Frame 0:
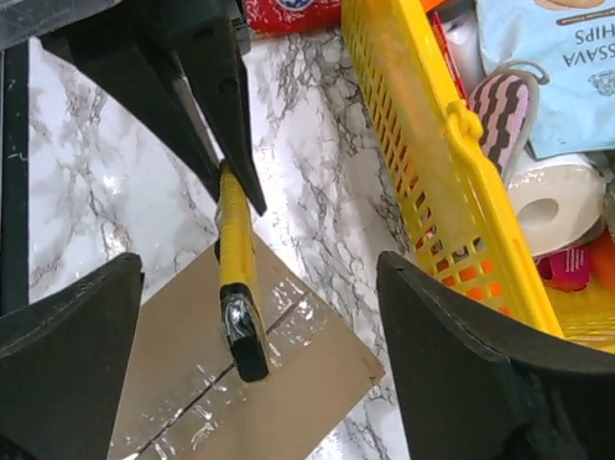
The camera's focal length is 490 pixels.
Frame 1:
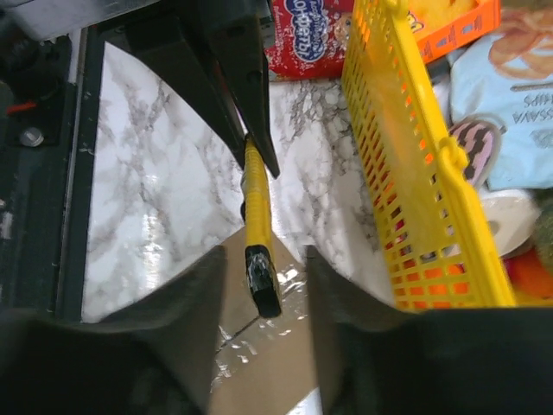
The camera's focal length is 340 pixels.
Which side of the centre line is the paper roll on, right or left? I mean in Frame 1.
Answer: right
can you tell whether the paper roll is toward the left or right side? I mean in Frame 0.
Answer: right
